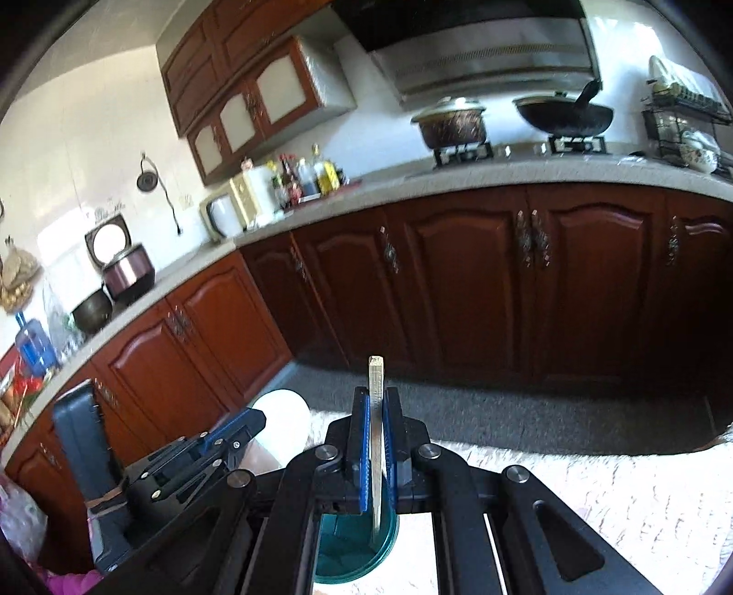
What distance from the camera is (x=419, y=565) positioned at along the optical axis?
0.722 feet

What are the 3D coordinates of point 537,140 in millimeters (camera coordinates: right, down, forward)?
(678, -748, 807)

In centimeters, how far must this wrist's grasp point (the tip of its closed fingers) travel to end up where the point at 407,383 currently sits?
111.5

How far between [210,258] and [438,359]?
1.059 metres

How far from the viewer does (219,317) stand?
1.154m

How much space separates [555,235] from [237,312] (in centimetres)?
128.3

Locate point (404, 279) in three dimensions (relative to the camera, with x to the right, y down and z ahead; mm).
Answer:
(111, -146, 888)

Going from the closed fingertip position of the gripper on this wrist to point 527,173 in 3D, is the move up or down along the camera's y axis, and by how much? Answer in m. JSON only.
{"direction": "up", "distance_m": 0.386}

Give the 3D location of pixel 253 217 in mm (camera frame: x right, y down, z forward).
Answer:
(-596, -555, 1294)

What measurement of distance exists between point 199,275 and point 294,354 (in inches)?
26.60

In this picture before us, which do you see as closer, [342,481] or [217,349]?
[342,481]

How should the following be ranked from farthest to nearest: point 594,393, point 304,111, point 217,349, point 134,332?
point 217,349 → point 304,111 → point 134,332 → point 594,393

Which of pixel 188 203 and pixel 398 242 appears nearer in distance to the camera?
pixel 398 242

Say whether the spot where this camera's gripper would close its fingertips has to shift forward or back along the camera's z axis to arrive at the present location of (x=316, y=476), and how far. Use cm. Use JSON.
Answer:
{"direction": "back", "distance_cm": 6.0}

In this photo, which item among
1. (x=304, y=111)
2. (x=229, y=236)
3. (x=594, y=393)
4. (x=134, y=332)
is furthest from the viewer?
(x=229, y=236)

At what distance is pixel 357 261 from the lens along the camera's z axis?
3.075 ft

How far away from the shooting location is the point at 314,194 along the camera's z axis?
1.207 m

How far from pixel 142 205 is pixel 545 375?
2148 millimetres

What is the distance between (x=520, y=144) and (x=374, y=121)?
67.2 cm

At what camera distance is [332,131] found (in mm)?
1207

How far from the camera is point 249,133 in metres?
1.093

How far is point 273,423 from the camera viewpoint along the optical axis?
0.222 meters

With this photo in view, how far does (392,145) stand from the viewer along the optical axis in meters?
1.132

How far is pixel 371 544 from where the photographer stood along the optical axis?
18.2cm

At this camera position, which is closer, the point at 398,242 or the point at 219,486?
the point at 219,486

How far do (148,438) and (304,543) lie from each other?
4.238 feet

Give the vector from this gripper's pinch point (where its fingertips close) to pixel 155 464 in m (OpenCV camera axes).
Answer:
(-0.165, 0.071, 0.022)
